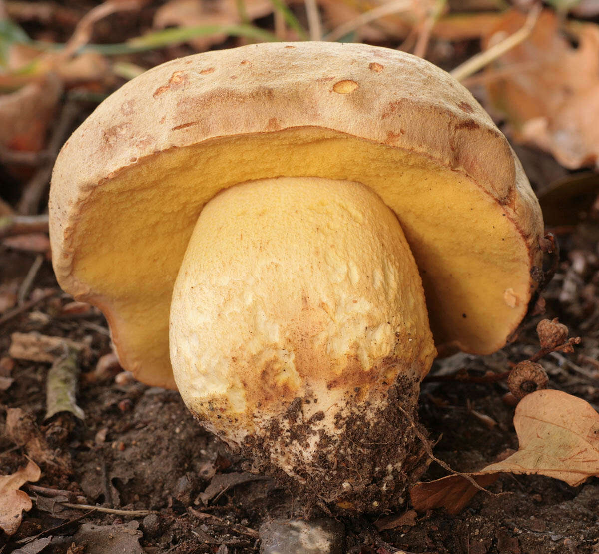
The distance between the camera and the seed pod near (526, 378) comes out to 23.7 centimeters.
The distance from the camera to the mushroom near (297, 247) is 21.9 centimeters.
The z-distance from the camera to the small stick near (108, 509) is 23.4 centimeters.
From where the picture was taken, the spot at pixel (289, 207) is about 22.4 centimeters away.
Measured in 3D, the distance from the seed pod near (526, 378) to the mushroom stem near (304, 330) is 6.3 centimeters.
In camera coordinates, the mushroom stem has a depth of 21.5 centimeters.
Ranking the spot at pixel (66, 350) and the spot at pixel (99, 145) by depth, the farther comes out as the spot at pixel (66, 350).
